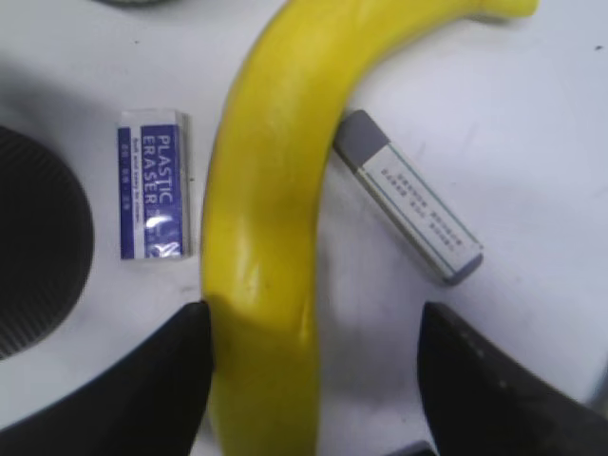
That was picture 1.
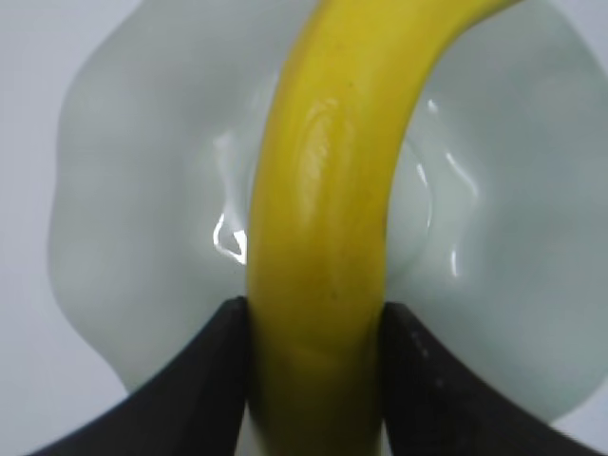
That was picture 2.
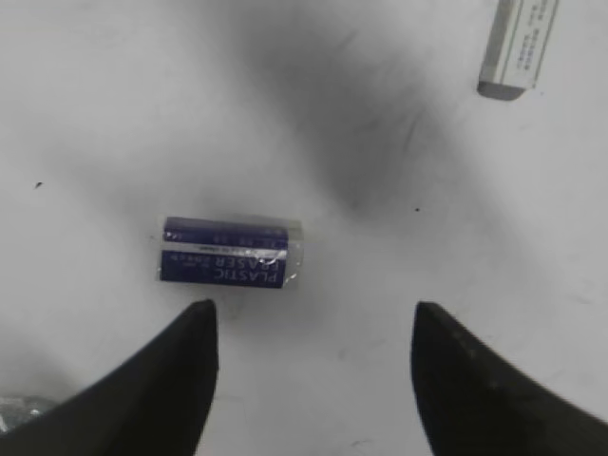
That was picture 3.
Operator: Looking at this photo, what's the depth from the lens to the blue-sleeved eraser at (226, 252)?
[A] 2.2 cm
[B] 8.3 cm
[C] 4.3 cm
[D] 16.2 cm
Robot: D
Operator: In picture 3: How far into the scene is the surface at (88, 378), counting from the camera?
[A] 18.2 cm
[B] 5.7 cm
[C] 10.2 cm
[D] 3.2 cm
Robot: A
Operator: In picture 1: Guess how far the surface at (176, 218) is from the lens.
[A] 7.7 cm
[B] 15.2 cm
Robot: B
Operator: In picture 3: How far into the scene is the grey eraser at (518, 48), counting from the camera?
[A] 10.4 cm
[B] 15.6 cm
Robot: B
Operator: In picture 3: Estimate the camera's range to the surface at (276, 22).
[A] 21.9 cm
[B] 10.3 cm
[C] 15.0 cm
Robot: C
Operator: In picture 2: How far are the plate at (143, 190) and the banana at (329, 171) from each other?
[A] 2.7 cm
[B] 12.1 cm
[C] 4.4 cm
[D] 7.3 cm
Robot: B
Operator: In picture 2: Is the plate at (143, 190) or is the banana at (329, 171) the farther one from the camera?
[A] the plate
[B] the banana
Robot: A
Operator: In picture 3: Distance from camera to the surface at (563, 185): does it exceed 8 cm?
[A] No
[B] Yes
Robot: B
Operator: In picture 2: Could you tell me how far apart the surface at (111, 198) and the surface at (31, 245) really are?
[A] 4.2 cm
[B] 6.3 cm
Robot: B
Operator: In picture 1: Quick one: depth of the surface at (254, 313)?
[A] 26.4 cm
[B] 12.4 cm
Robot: B
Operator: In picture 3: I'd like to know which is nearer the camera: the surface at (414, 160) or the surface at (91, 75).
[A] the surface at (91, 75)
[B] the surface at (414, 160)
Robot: A
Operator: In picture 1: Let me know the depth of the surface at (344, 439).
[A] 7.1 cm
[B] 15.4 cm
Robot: B
